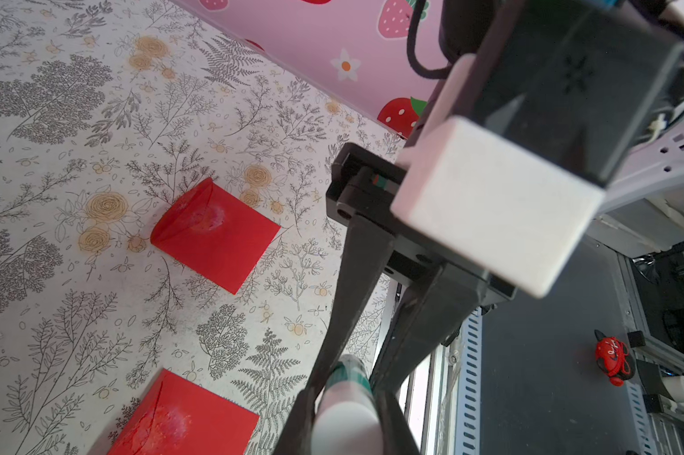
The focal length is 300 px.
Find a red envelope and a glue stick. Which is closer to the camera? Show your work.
Red envelope: pixel (208, 230), depth ≈ 37.9 cm
Glue stick: pixel (345, 431), depth ≈ 7.6 cm
Compare the depths: 7.6 < 37.9
Answer: glue stick
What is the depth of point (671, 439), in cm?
52.2
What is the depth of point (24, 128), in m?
0.35
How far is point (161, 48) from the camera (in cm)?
47.3
